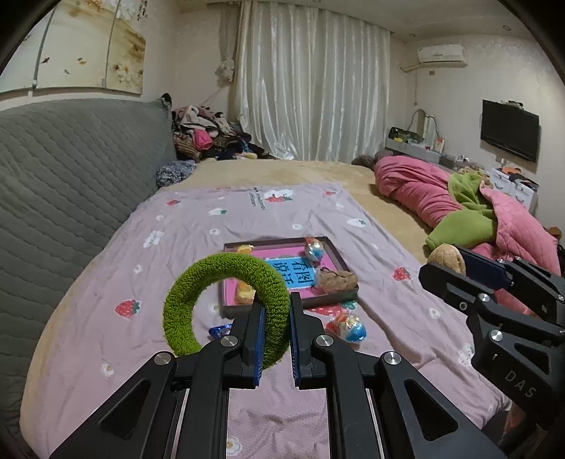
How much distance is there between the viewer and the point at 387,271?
552mm

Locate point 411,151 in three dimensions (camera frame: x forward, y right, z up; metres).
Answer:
(2.354, 1.773, 1.211)

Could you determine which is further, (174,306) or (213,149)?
(213,149)

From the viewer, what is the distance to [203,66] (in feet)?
6.37

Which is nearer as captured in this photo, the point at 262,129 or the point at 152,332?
the point at 152,332

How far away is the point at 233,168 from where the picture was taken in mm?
1459

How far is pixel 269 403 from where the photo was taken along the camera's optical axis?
0.888ft

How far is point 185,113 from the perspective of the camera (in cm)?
167.7

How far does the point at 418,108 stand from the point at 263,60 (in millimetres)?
2386

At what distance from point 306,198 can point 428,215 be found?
552mm

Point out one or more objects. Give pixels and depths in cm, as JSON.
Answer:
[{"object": "lilac strawberry-print sheet", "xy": [247, 215], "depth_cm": 79.1}, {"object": "ball", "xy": [445, 257], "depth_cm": 11.0}]

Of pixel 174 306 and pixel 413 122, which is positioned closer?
pixel 174 306

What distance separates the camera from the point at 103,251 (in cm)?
56.7

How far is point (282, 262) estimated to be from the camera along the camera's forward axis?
588mm

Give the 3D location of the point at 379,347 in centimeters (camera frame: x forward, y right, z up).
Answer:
(35.2, 19.1, -20.3)

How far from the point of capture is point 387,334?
0.38 m

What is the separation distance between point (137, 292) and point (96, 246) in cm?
35.7

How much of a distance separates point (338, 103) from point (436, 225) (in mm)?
2484
